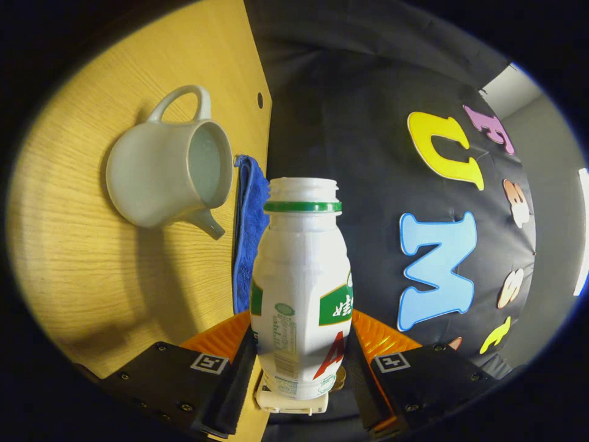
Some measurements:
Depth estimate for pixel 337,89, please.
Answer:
The depth of pixel 337,89 is 46.2 centimetres.
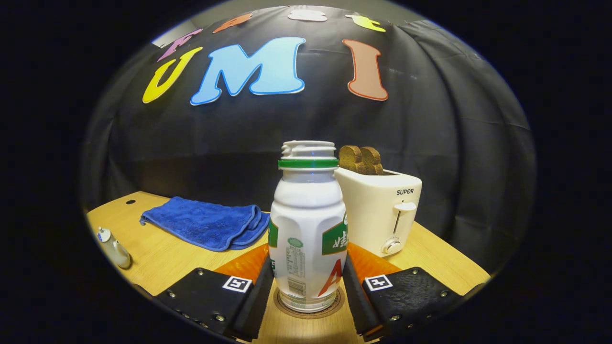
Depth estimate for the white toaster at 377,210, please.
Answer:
The depth of the white toaster at 377,210 is 18.4 centimetres.
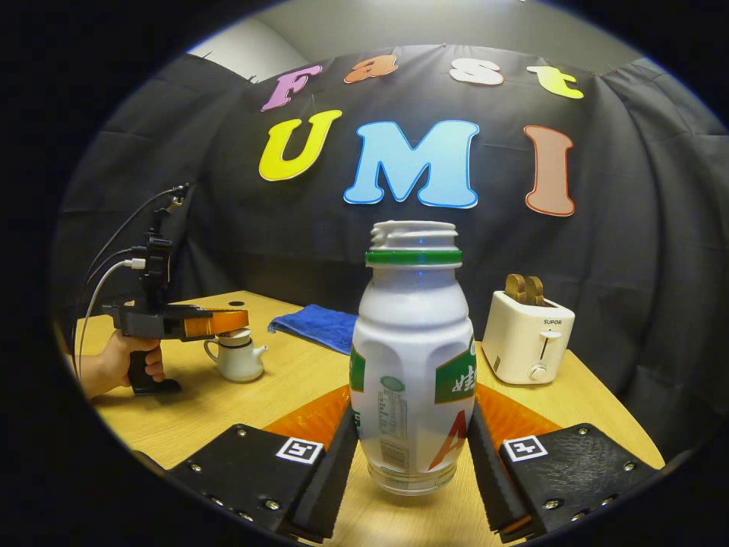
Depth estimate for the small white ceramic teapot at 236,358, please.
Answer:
The depth of the small white ceramic teapot at 236,358 is 31.0 centimetres.
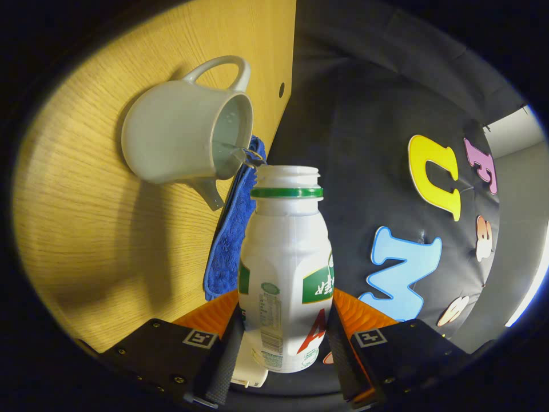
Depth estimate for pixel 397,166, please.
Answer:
The depth of pixel 397,166 is 43.2 centimetres.
